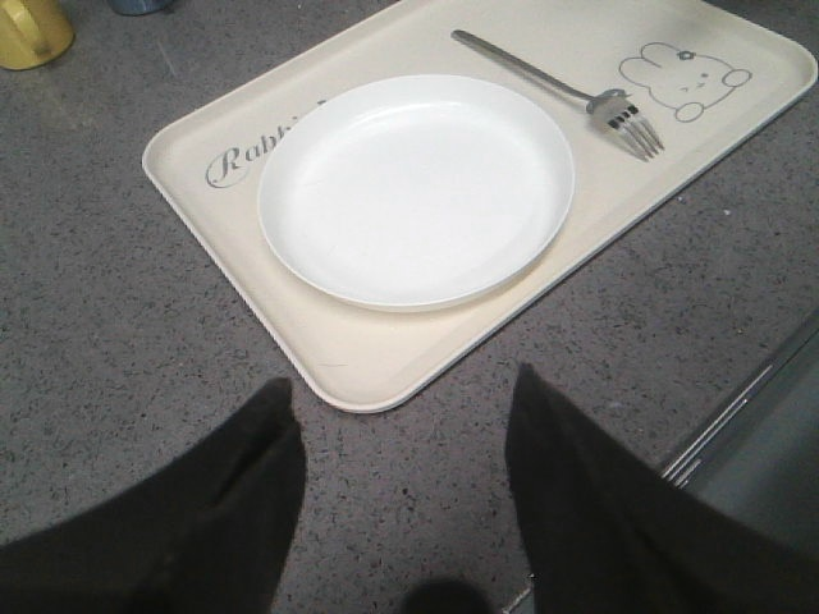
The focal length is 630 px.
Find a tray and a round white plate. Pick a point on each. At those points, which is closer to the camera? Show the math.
Tray: pixel (365, 358), depth ≈ 31.7 cm
Round white plate: pixel (419, 188), depth ≈ 37.9 cm
Depths: 31.7 < 37.9
Closer: tray
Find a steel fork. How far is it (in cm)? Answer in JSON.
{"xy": [609, 108], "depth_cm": 38.8}
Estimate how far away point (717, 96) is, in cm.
39.7
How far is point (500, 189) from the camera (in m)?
0.370
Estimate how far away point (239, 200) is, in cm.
39.3
